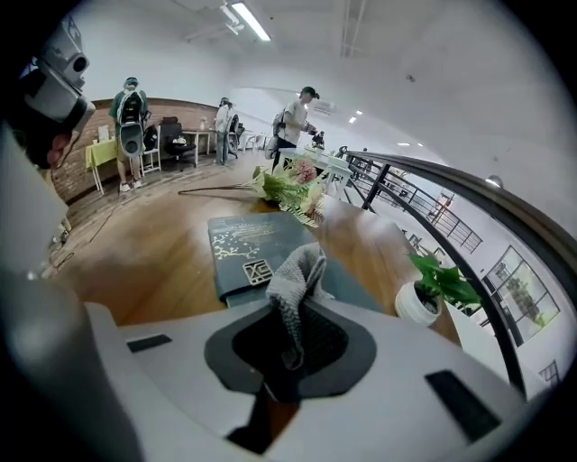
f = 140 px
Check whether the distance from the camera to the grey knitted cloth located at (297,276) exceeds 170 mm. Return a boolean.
false
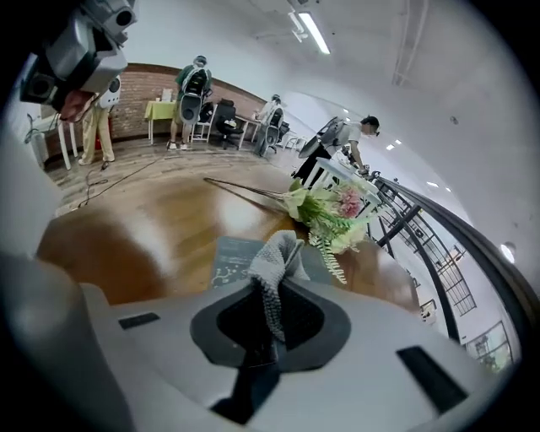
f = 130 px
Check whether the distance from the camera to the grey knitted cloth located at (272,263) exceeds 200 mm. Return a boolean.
false
